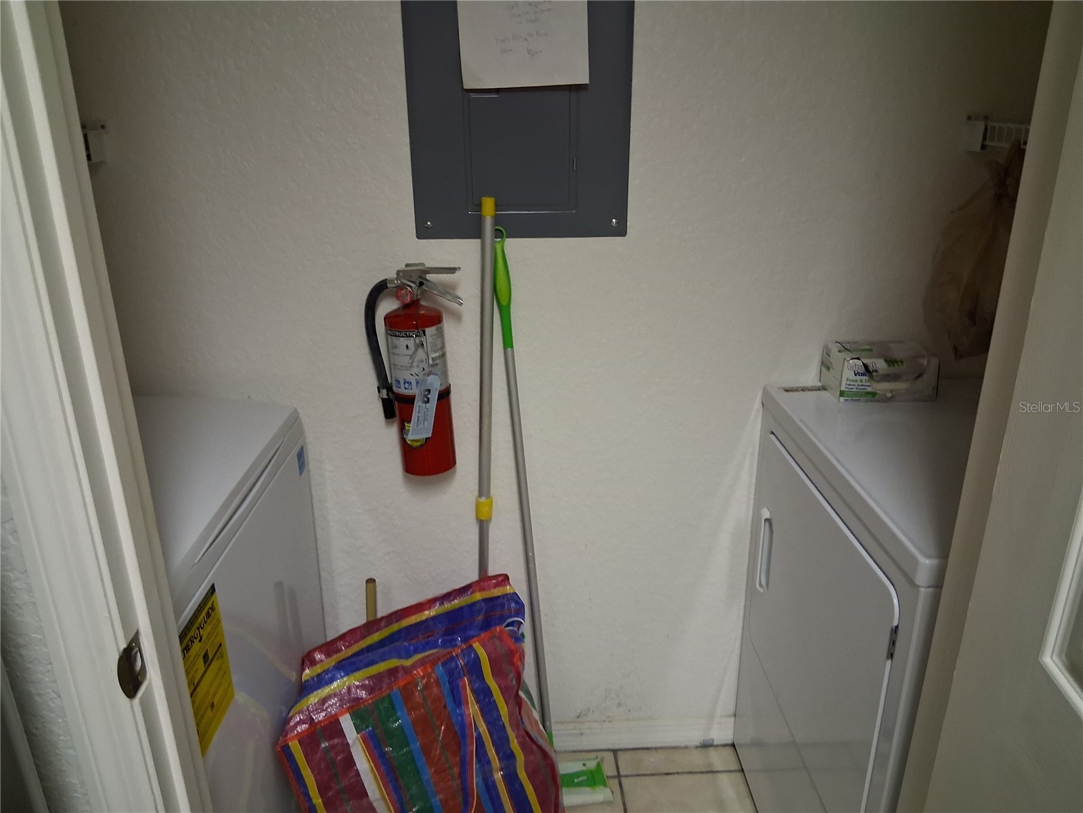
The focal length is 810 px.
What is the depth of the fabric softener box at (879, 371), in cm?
158.0
